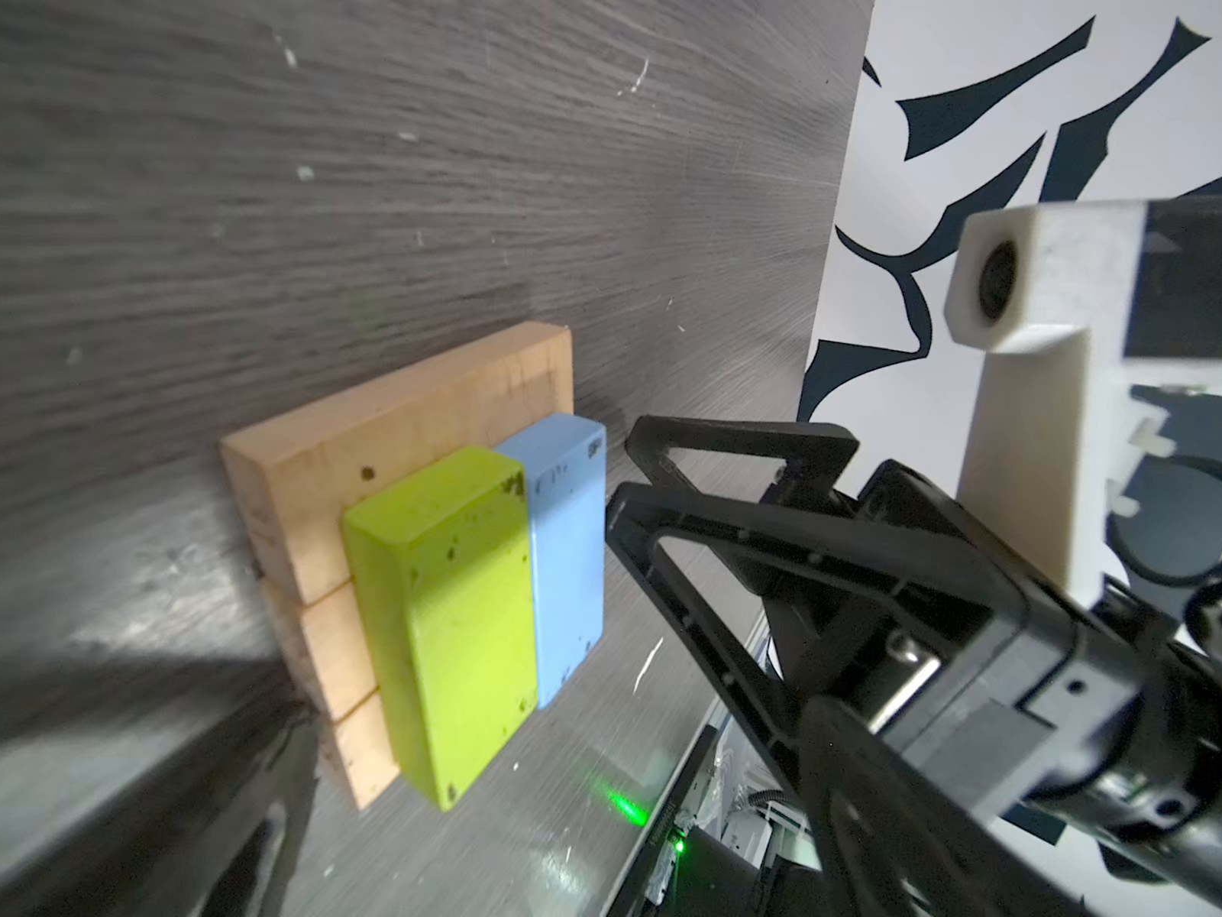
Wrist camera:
The range from the camera to the light blue block at x=567, y=547 is 4 inches.
The lime green block at x=443, y=620 has a depth from the camera of 3 inches.
